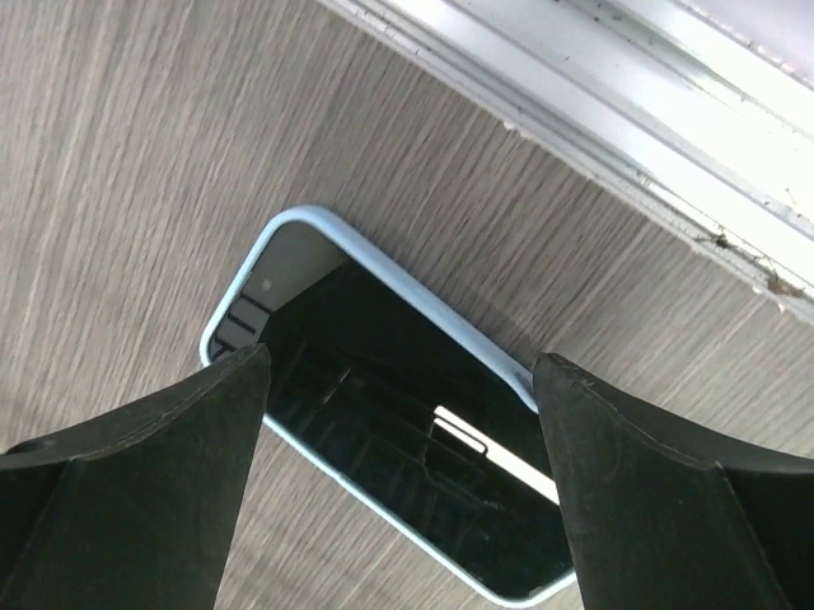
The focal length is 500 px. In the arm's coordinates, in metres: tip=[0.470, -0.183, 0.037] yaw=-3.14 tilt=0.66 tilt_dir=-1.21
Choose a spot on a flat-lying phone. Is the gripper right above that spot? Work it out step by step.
Flat-lying phone: pixel (391, 394)
Where the gripper would land: (409, 351)
Error right in the image ≈ -0.007 m
Error up in the image ≈ -0.017 m
Image right, in the arm's axes = (cos(yaw), sin(yaw)) = (cos(-3.14), sin(-3.14)) = (-1.000, -0.002)
Image up, in the arm's axes = (-sin(yaw), cos(yaw)) = (0.002, -1.000)
Move = error right · image right + error up · image up = -0.007 · (-1.000, -0.002) + (-0.017) · (0.002, -1.000) = (0.007, 0.017) m
Goal = tip + move = (0.470, -0.183) + (0.007, 0.017) = (0.477, -0.166) m
Distance to move = √(0.007² + 0.017²) = 0.018 m
Lined up (within 0.02 m)? 0.018 < 0.02, so yes
